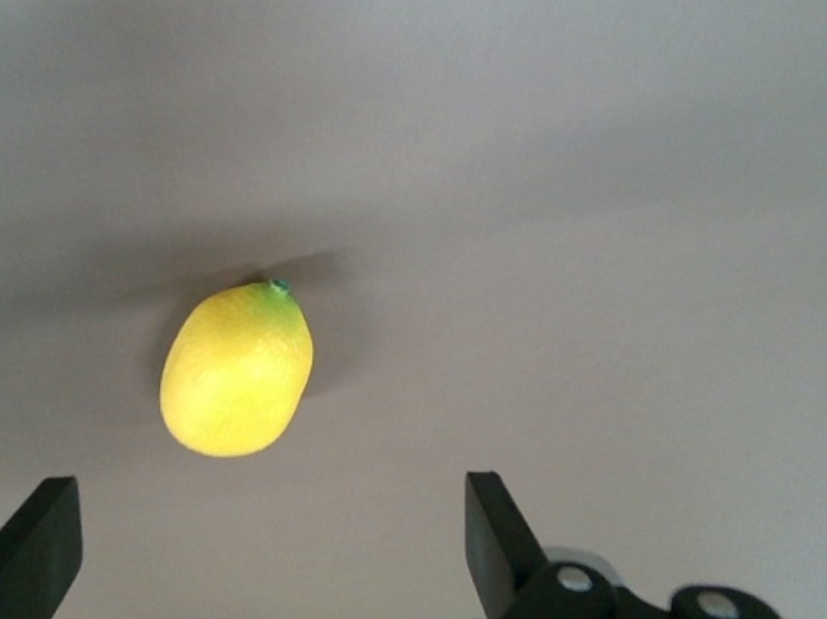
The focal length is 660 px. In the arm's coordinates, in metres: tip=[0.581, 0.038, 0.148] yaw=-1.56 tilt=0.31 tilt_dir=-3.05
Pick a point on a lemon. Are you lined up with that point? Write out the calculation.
Lemon: at (238, 370)
Going straight down, the gripper lands at: (282, 236)
Offset right in the picture: about -0.018 m
Offset up in the picture: about -0.036 m
Picture right, in the arm's axes = (cos(yaw), sin(yaw)) = (cos(-1.56), sin(-1.56)) = (0.011, -1.000)
Picture up, in the arm's axes = (-sin(yaw), cos(yaw)) = (1.000, 0.011)
Move = offset right * picture right + offset up * picture up = -0.018 * (0.011, -1.000) + (-0.036) * (1.000, 0.011) = (-0.036, 0.018) m
New position = tip + move = (0.581, 0.038) + (-0.036, 0.018) = (0.545, 0.056) m
Length of the move = sqrt((-0.036)^2 + 0.018^2) = 0.040 m
Lined up (within 0.02 m)? 0.040 >= 0.02, so no
